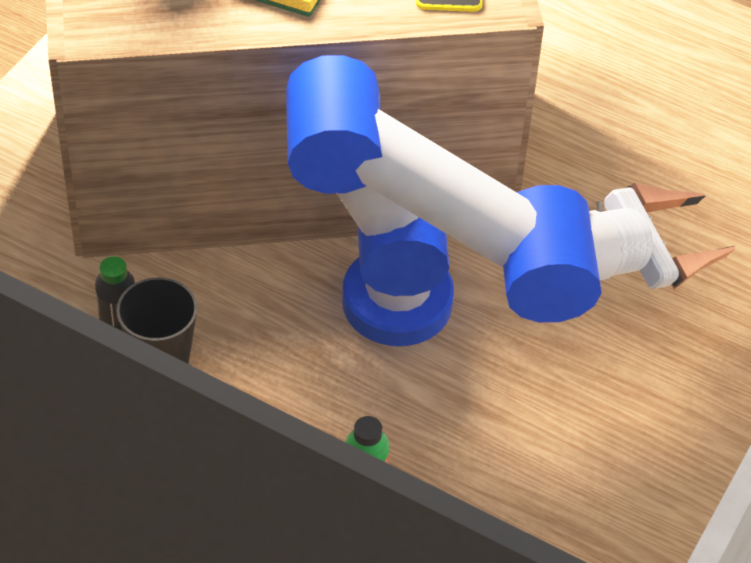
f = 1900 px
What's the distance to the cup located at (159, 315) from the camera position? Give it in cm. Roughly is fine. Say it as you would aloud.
Two hundred seventeen centimetres.
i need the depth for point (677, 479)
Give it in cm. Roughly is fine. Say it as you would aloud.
Two hundred ten centimetres.
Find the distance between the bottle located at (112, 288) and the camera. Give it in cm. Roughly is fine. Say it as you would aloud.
Two hundred fifteen centimetres.
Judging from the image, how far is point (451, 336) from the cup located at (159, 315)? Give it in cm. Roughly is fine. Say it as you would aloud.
Thirty-four centimetres.
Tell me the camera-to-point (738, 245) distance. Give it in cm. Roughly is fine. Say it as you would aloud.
Two hundred thirty-two centimetres.
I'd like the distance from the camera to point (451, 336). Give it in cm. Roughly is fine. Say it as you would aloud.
Two hundred twenty-two centimetres.
